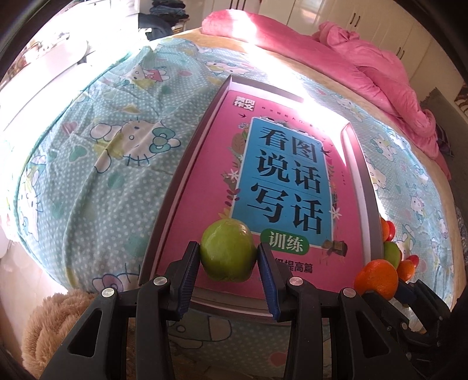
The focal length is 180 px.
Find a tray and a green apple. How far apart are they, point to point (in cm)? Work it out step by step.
Tray: at (164, 222), depth ≈ 13.4 cm
Green apple: at (227, 250), depth ≈ 10.8 cm
Difference in the image plane ≈ 5.2 cm
Depth difference = 13.4 - 10.8 = 2.6 cm
Distance = √(difference in the image plane² + depth difference²) = √(5.2² + 2.6²) = 5.8 cm
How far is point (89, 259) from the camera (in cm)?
12.0
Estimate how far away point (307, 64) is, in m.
0.489
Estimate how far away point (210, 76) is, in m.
0.261
